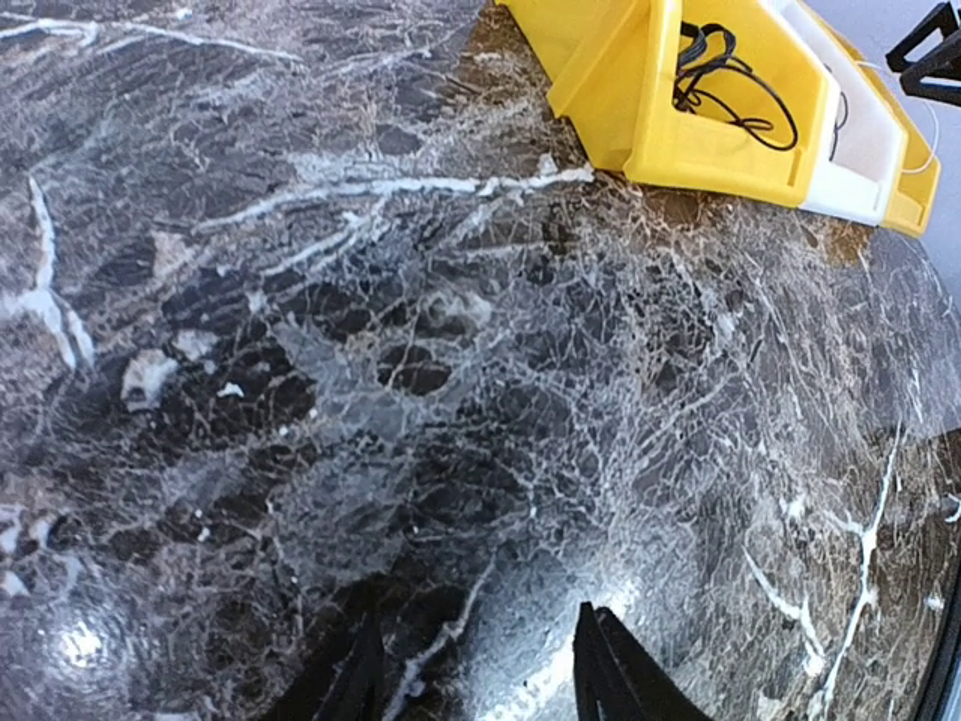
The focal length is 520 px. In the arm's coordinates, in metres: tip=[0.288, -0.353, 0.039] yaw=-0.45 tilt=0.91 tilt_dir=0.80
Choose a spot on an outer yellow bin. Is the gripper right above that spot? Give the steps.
Outer yellow bin: pixel (605, 51)
Spot straight below the gripper: (441, 626)
Offset right in the image ≈ 0.045 m
Offset up in the image ≈ 0.181 m
Image right, in the arm's axes = (cos(yaw), sin(yaw)) = (cos(-0.45), sin(-0.45)) = (0.900, -0.435)
Image up, in the arm's axes = (-sin(yaw), cos(yaw)) = (0.435, 0.900)
Move = offset right × image right + offset up × image up = 0.045 × (0.900, -0.435) + 0.181 × (0.435, 0.900) = (0.119, 0.143) m
Target = tip + move = (0.288, -0.353) + (0.119, 0.143) = (0.407, -0.210) m
Length of the move = √(0.119² + 0.143²) = 0.186 m
Lined up (within 0.02 m)? 0.186 ≥ 0.02, so no
